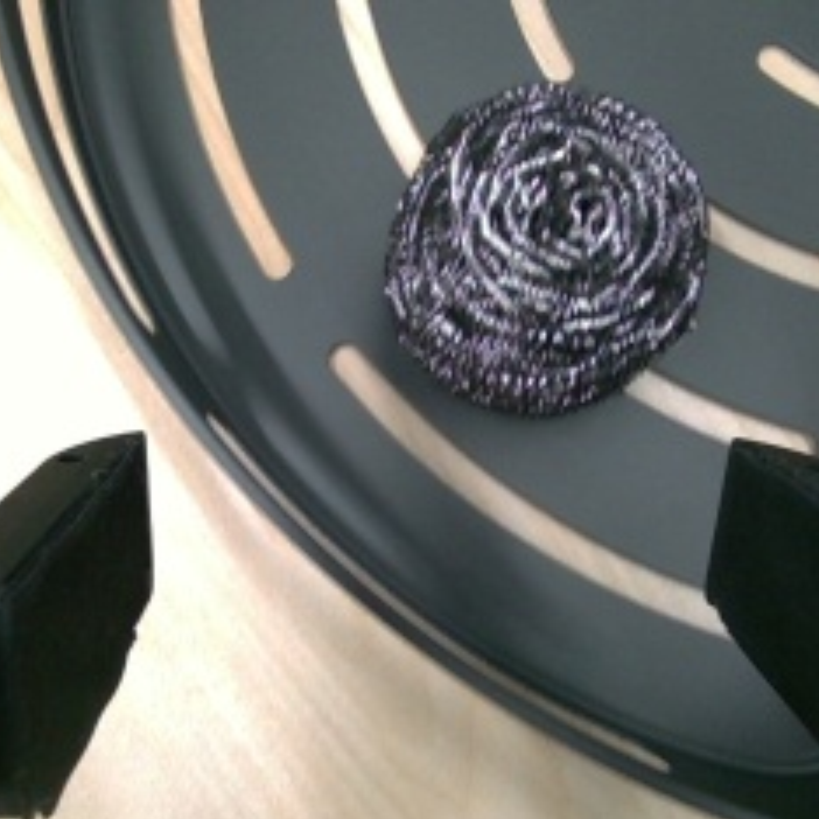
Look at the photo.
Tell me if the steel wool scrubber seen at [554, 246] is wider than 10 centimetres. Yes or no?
No.
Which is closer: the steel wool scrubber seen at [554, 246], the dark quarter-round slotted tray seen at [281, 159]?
Looking at the steel wool scrubber seen at [554, 246] and the dark quarter-round slotted tray seen at [281, 159], what sits nearer the lens is the steel wool scrubber.
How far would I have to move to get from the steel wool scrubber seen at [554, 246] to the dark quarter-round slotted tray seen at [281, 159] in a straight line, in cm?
Between the steel wool scrubber seen at [554, 246] and the dark quarter-round slotted tray seen at [281, 159], the distance is 7.5 centimetres.
